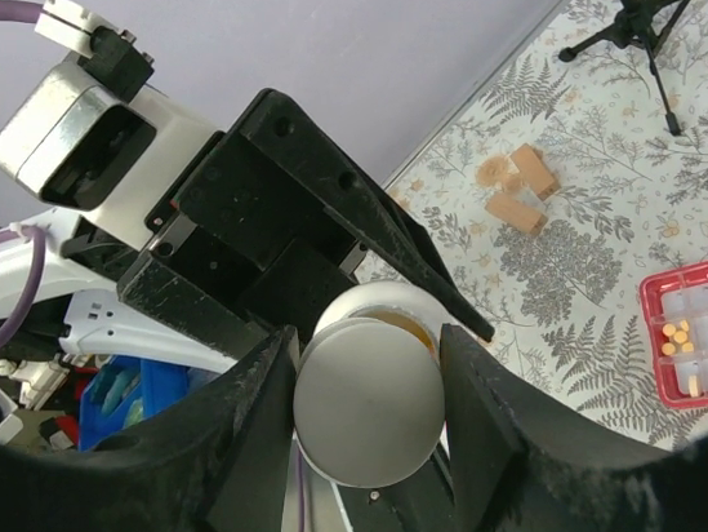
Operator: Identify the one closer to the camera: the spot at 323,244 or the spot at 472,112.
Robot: The spot at 323,244 sits closer.
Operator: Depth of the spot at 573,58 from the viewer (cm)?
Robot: Maybe 65.2 centimetres.
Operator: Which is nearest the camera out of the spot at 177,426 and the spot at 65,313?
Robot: I'd say the spot at 177,426.
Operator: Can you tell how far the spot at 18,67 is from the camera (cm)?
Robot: The spot at 18,67 sits about 63.6 centimetres away.
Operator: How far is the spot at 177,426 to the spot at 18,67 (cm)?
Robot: That's roughly 70.4 centimetres.
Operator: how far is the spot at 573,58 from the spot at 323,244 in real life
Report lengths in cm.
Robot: My estimate is 53.4 centimetres.
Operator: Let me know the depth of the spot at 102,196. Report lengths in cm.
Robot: Estimated at 21.2 centimetres.
